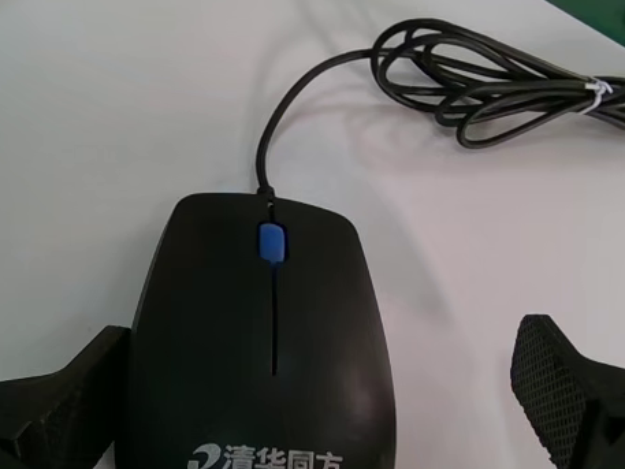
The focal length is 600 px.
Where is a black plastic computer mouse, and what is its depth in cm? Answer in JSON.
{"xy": [256, 434], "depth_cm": 11.8}
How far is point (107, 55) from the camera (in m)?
0.20
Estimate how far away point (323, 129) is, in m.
0.21
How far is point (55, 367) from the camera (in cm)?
15.0
